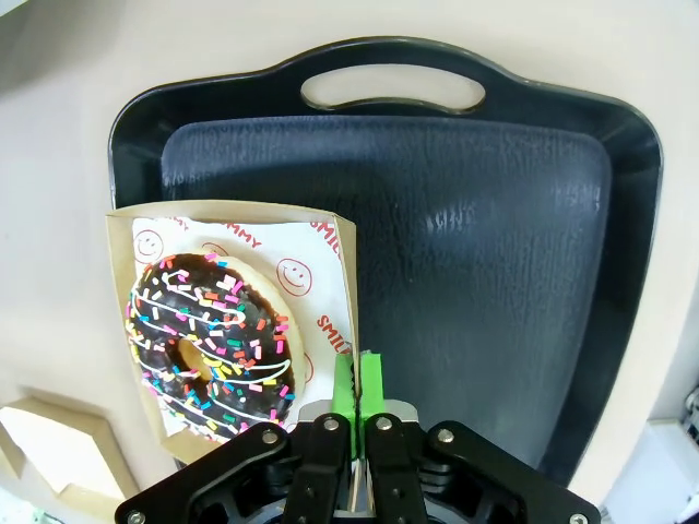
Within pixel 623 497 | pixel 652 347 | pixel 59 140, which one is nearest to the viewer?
pixel 59 140

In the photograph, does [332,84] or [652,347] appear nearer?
[332,84]

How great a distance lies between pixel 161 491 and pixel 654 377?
0.317 metres

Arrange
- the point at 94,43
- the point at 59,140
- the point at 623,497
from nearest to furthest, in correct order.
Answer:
the point at 94,43 < the point at 59,140 < the point at 623,497

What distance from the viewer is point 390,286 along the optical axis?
0.212 m

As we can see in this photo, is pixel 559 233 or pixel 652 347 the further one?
pixel 652 347

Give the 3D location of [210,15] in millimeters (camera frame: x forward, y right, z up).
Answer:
(171, -75, 136)

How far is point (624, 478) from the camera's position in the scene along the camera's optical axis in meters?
1.329

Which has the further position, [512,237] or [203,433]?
[512,237]

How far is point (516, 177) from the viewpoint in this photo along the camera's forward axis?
18.8 centimetres

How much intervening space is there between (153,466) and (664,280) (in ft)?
1.388

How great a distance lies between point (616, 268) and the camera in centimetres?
19.1

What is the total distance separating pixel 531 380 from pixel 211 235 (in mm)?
205

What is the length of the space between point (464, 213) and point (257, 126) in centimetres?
11.5

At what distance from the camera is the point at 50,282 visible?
232 millimetres

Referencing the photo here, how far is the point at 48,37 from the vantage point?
17.2 centimetres

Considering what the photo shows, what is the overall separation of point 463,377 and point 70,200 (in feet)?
0.902

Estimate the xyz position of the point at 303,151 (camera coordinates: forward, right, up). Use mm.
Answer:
(191, -24, 60)

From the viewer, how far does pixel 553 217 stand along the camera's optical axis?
19.4 centimetres

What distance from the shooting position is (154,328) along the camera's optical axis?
0.162 metres

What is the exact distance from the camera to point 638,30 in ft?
0.504

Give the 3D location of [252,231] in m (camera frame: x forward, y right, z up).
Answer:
(0.154, -0.039, 0.016)

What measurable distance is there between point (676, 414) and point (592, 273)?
72.56 inches
